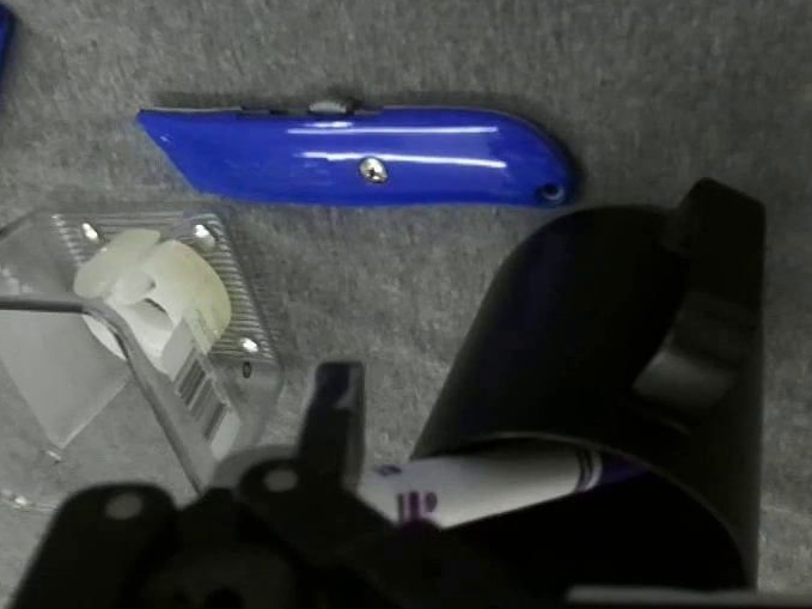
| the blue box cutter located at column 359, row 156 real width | 3.1 cm |
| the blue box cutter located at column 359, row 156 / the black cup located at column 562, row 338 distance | 9.2 cm |
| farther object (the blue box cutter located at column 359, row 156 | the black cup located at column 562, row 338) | the blue box cutter |
